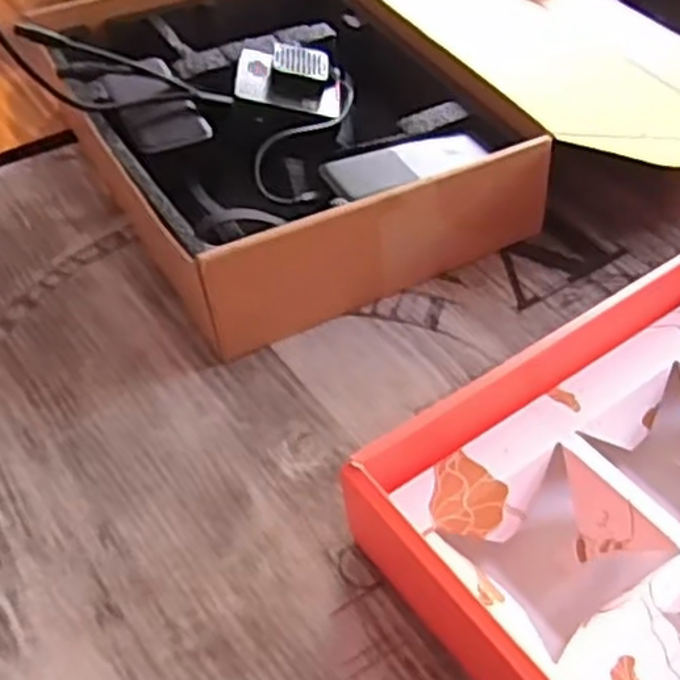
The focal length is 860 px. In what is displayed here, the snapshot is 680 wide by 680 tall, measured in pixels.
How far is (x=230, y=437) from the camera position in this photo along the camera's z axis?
0.526 meters

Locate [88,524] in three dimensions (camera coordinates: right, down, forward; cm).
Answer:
(-13.2, 9.9, 49.2)

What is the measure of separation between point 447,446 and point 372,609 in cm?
9.1

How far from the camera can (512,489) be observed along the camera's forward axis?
1.438ft

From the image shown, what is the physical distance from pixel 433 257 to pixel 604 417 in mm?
189

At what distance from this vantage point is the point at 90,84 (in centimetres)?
69.0

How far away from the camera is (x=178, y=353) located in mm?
576

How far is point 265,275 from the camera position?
532 millimetres

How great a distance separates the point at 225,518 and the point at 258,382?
3.94 inches

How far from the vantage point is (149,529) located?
0.485 meters

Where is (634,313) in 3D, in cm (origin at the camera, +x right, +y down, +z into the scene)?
(17.9, -1.6, 50.0)

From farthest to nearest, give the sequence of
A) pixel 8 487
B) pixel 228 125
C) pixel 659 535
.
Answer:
pixel 228 125, pixel 8 487, pixel 659 535

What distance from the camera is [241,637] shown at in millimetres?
436

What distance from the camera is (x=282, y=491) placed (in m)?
0.494

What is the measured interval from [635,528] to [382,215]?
9.90 inches

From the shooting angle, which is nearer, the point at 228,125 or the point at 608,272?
the point at 608,272

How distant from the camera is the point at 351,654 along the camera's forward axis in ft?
1.389

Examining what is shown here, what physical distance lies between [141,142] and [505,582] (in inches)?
16.10

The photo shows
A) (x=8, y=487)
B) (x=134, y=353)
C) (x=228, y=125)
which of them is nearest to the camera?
(x=8, y=487)

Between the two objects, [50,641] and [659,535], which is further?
[50,641]

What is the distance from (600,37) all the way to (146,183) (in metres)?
0.551

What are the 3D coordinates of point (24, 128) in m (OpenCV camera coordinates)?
(-0.262, -0.180, 0.784)

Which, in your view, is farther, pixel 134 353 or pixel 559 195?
pixel 559 195
